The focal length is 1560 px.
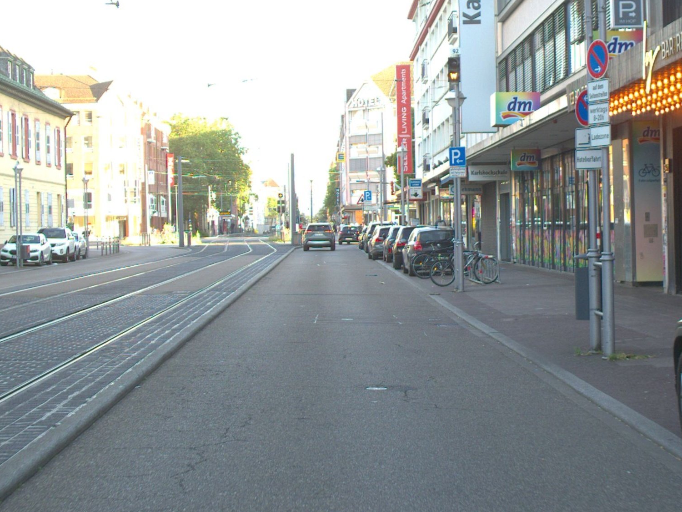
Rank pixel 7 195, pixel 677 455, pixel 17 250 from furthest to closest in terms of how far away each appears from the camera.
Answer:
pixel 7 195 > pixel 17 250 > pixel 677 455

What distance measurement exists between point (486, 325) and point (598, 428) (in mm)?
12149

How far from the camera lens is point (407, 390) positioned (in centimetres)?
1437

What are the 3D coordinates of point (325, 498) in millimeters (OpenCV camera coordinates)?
(-84, 1321, 8563)

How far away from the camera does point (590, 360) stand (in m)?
16.8

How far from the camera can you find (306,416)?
12.2 m

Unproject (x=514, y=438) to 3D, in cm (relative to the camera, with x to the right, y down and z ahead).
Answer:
(124, 129, 1111)

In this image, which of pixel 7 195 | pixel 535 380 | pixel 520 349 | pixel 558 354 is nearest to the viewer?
pixel 535 380

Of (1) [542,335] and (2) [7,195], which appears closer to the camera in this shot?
(1) [542,335]

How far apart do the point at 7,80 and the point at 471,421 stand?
227 feet

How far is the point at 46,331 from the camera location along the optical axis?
21.3 meters

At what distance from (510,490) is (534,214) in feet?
137

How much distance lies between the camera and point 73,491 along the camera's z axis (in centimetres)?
885

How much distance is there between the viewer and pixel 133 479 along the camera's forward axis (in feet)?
30.4

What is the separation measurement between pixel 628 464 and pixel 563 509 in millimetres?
1635

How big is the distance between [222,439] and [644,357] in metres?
7.00

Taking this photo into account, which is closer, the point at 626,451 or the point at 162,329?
the point at 626,451

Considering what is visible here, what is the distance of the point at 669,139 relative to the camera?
106ft

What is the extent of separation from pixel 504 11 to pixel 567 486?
1849 inches

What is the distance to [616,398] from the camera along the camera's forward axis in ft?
43.9

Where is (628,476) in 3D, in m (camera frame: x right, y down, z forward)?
(1.73, 1.32, 9.41)

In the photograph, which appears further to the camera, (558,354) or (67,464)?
(558,354)

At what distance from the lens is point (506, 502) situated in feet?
28.3
